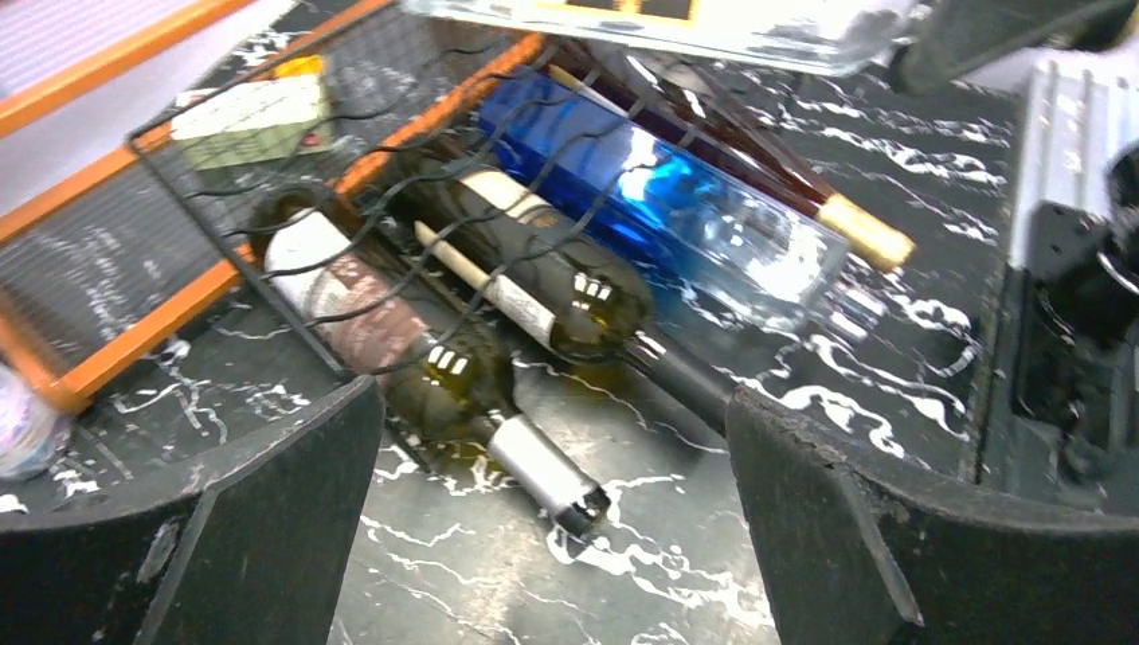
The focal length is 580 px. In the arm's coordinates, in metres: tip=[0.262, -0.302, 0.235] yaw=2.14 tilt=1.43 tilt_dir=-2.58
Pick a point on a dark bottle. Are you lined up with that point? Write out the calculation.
Dark bottle: pixel (571, 294)
Where the gripper would land if lowered straight down: (554, 557)
Offset right in the picture ≈ 0.010 m
Offset up in the picture ≈ 0.128 m
Picture right, in the arm's axes = (cos(yaw), sin(yaw)) = (cos(2.14), sin(2.14)) = (-0.539, 0.842)
Picture up, in the arm's axes = (-sin(yaw), cos(yaw)) = (-0.842, -0.539)
Move = offset right * picture right + offset up * picture up = 0.010 * (-0.539, 0.842) + 0.128 * (-0.842, -0.539) = (-0.113, -0.061) m
New position = tip + move = (0.262, -0.302) + (-0.113, -0.061) = (0.149, -0.363) m
Length of the move = sqrt((-0.113)^2 + (-0.061)^2) = 0.128 m
Lined up (within 0.02 m)? 0.128 >= 0.02, so no
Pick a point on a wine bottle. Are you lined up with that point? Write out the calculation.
Wine bottle: pixel (449, 393)
Where the gripper would land if lowered straight down: (554, 557)
Offset right in the picture ≈ -0.056 m
Offset up in the picture ≈ 0.070 m
Picture right, in the arm's axes = (cos(yaw), sin(yaw)) = (cos(2.14), sin(2.14)) = (-0.539, 0.842)
Picture up, in the arm's axes = (-sin(yaw), cos(yaw)) = (-0.842, -0.539)
Move = offset right * picture right + offset up * picture up = -0.056 * (-0.539, 0.842) + 0.070 * (-0.842, -0.539) = (-0.029, -0.085) m
New position = tip + move = (0.262, -0.302) + (-0.029, -0.085) = (0.233, -0.387) m
Length of the move = sqrt((-0.029)^2 + (-0.085)^2) = 0.090 m
Lined up (within 0.02 m)? 0.090 >= 0.02, so no
